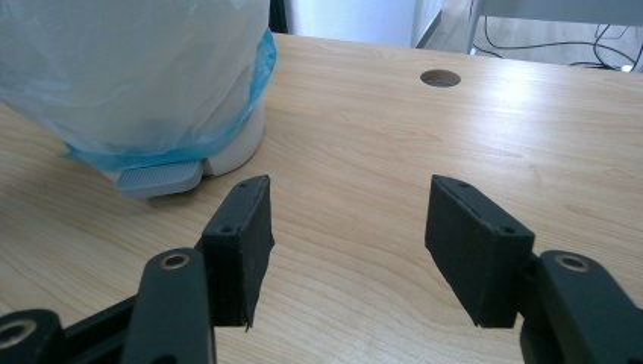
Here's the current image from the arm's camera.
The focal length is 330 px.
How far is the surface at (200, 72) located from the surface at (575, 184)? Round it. About 31 centimetres.
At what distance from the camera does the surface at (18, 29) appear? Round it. The camera is 18 centimetres from the surface at (18, 29).
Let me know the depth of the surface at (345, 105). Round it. The depth is 39 centimetres.
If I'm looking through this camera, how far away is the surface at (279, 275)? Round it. Approximately 23 centimetres.
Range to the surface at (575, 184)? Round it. The depth is 27 centimetres.
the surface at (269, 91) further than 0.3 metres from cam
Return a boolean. true
